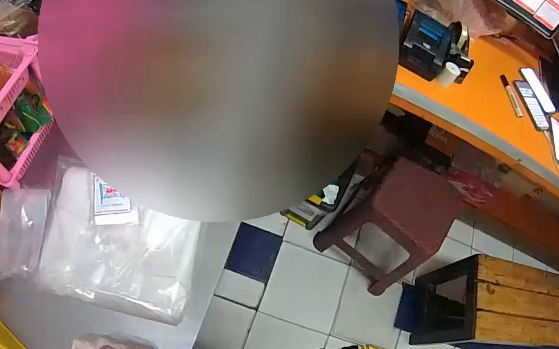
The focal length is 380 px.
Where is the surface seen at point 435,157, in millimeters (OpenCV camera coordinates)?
(551, -70, 1255)

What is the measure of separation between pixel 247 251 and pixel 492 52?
1.165 meters

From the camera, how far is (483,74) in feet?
2.972

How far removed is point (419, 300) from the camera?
147.1 centimetres

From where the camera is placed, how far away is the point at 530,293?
1.074 m

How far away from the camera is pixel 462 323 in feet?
3.576

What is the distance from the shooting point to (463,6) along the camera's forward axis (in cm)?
88.3

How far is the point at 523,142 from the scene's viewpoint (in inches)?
33.00

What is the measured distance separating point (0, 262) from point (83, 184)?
0.205 meters

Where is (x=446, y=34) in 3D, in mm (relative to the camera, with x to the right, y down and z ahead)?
(428, -369, 851)

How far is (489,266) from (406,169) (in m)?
0.445

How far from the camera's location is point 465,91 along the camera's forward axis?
85.8 centimetres

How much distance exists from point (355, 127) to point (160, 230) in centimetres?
86.6

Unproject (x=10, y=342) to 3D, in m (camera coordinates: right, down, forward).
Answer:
(-0.409, 0.243, 0.420)

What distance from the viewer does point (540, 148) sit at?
848 mm

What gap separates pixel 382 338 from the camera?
1.364m
